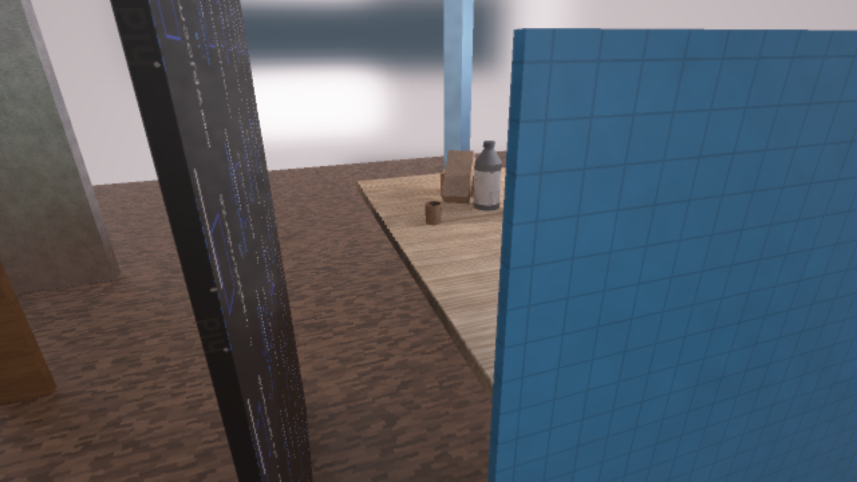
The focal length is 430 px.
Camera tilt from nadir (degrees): 67
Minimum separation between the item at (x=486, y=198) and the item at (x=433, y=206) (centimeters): 13.0
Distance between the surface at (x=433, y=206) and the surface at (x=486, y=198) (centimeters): 17.3
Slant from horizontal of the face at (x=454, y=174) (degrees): 47
